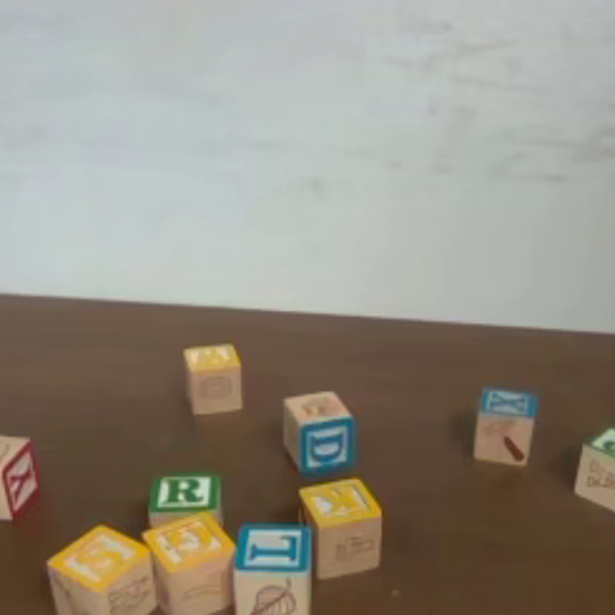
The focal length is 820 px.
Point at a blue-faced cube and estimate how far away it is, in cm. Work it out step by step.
Pixel: (274, 545)
Edge pixels: (234, 576), (310, 576)
Size in pixels = 310 - 234 = 76 px
Actual size ~ 3.0 cm
Depth = focal length * actual size / size in pixels = 820 * 3.0 / 76 = 32.4 cm
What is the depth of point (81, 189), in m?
0.61
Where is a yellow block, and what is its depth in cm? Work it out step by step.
Pixel: (101, 556)
Edge pixels: (71, 578), (129, 538)
Size in pixels = sqrt((129 - 71)**2 + (578 - 538)**2) = 70 px
Actual size ~ 2.7 cm
Depth = focal length * actual size / size in pixels = 820 * 2.7 / 70 = 31.6 cm
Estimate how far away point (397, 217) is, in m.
0.60
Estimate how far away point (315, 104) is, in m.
0.57
